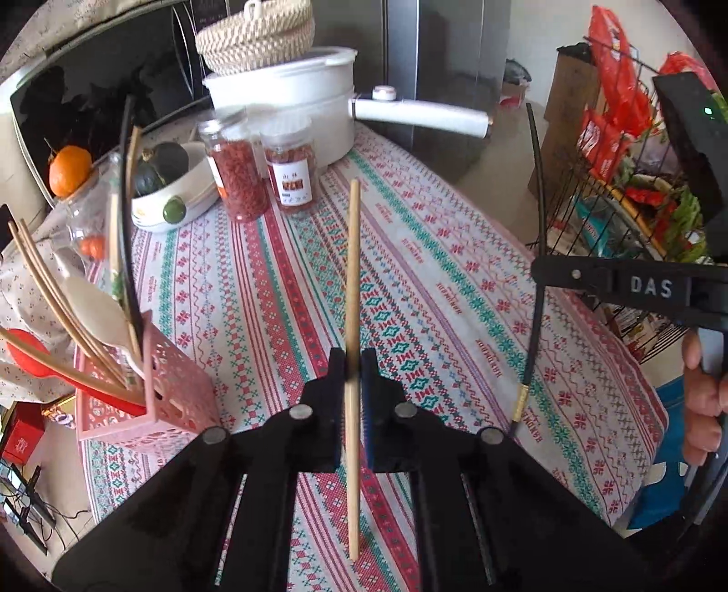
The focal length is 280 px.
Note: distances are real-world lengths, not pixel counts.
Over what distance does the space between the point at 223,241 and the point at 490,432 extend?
34.5 centimetres

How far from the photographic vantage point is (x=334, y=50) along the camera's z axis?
0.322 m

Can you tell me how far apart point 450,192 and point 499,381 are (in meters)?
0.269

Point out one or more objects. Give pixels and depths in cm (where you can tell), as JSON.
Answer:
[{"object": "long handle", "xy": [428, 115], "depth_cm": 33.4}, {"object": "white spoon", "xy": [96, 314]}, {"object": "pink perforated utensil basket", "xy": [169, 401], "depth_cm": 13.3}, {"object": "patterned tablecloth", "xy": [455, 292], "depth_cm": 26.7}, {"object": "red spoon", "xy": [25, 359]}, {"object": "wooden chopstick", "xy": [353, 273]}]

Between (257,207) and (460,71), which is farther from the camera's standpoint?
(460,71)

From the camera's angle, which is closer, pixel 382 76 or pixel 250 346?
pixel 250 346

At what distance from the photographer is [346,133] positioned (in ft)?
1.266

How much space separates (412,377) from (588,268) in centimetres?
15.7

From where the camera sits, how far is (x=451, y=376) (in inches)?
8.44

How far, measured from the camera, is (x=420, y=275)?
0.282m

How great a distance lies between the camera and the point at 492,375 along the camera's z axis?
0.690 ft

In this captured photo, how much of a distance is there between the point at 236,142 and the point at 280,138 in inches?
2.26

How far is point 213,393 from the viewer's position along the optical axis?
21.0 cm

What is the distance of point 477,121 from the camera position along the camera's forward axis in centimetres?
31.9

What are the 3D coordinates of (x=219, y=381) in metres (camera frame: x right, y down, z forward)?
(-0.117, 0.084, 0.220)

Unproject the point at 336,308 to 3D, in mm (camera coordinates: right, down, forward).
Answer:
(-15, 21, 263)

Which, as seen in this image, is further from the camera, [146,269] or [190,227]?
[190,227]

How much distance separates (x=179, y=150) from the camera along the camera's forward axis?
315 mm
